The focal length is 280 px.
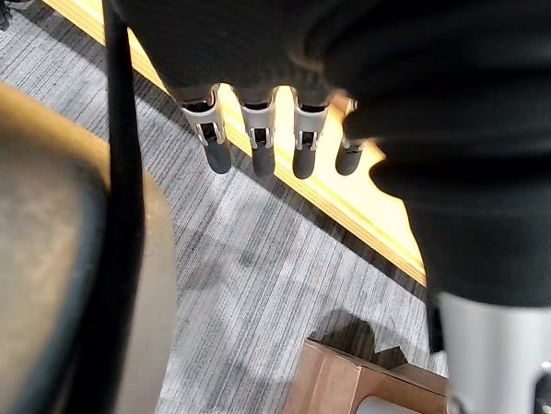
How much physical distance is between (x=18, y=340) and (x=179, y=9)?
2.86 inches

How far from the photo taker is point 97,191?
69mm

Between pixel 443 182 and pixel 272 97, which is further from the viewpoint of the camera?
pixel 272 97

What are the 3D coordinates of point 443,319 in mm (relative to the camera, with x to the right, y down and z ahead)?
(41, 27, 65)

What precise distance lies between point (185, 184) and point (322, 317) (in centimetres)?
41.8

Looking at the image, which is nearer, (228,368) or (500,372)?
(500,372)

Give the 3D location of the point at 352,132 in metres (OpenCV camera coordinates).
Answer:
(0.018, -0.017, 0.065)

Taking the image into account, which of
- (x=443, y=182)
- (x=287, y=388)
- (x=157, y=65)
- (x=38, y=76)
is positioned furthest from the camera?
(x=287, y=388)

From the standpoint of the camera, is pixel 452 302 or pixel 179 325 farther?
pixel 179 325

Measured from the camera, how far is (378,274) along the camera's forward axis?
0.72 m

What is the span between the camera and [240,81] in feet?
0.26

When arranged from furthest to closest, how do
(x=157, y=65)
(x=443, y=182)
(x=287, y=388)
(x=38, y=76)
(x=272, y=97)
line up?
(x=287, y=388) → (x=38, y=76) → (x=272, y=97) → (x=157, y=65) → (x=443, y=182)

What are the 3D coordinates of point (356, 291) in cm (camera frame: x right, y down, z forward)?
(20.4, 21.3, 68.2)

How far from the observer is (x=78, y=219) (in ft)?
0.21

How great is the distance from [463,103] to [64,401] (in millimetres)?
93

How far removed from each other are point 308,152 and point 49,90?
506mm

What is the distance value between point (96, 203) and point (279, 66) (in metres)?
0.06

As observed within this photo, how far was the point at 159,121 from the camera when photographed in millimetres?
529

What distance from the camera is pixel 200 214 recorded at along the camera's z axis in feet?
1.76

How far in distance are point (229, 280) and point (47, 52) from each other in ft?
1.61

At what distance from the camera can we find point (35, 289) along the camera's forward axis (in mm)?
55

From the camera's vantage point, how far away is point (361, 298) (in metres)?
0.69

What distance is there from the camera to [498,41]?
0.04 m
